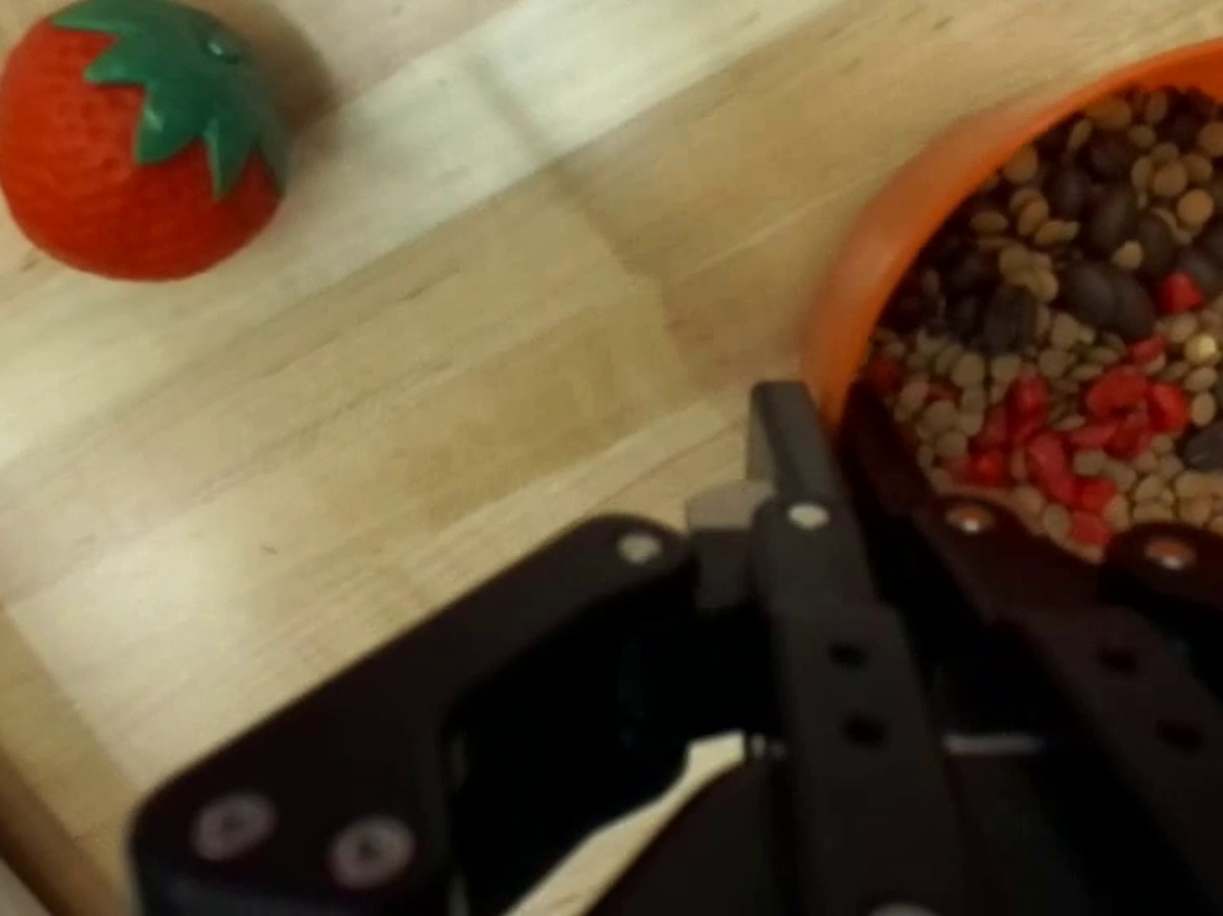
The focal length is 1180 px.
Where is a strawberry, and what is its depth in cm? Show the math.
Position in the image: (129, 85)
Edge pixels: (67, 7), (199, 270)
Size in the image = sqrt((199 - 67)^2 + (270 - 7)^2) = 294 px
Physical size: about 4.3 cm
Distance from the camera = focal length * physical size / size in the image = 1180 * 4.3 / 294 = 17.3 cm
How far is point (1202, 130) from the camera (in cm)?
18.4
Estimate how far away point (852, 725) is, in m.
0.088
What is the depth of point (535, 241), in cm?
21.5
